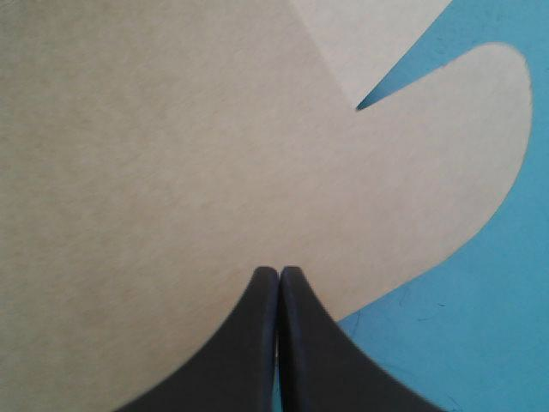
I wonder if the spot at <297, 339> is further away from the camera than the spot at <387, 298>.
no
